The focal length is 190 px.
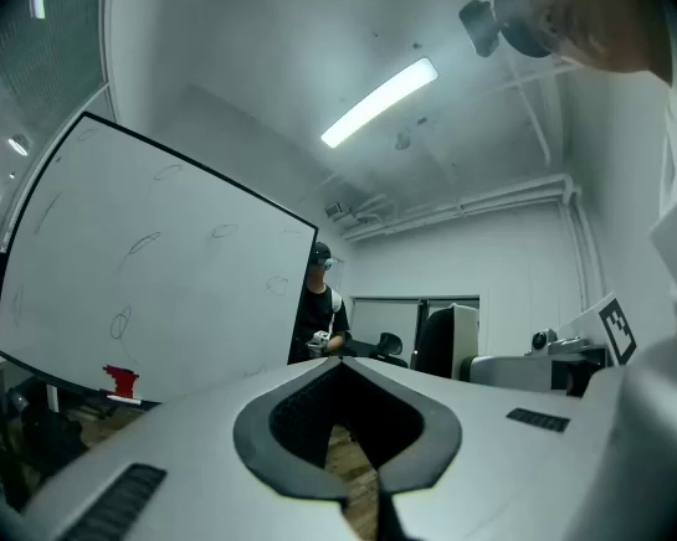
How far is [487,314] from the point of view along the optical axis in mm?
1806

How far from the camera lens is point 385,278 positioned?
9.911 ft

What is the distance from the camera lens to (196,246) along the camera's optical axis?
22.53 inches

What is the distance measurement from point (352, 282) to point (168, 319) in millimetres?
3134

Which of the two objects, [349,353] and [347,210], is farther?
[347,210]

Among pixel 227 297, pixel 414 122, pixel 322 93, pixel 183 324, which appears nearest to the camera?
pixel 183 324

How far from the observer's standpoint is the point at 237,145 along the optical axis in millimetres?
2106

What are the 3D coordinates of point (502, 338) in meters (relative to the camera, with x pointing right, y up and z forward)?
(1.789, -0.761, 1.611)

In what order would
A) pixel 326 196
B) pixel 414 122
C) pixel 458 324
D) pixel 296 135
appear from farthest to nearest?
pixel 326 196, pixel 296 135, pixel 414 122, pixel 458 324

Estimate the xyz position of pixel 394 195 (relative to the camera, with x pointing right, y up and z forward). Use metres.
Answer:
(0.785, 1.051, 2.446)

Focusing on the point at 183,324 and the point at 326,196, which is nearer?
the point at 183,324

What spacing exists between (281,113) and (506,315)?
12.566 ft

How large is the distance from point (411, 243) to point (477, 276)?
42.87 inches

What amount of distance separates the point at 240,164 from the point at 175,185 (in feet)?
7.021

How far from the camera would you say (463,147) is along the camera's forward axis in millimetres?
1512

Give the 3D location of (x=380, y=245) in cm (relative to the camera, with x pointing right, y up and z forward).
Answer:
(74.1, 44.5, 321.3)

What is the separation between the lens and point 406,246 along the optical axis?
2845 millimetres

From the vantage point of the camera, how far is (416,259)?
2.686 meters

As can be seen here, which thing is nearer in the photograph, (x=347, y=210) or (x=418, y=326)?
(x=418, y=326)

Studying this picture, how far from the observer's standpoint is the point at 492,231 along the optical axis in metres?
1.942

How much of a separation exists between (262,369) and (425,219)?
254.1 cm

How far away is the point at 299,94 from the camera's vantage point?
1811mm

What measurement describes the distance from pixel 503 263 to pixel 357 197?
2.473 metres
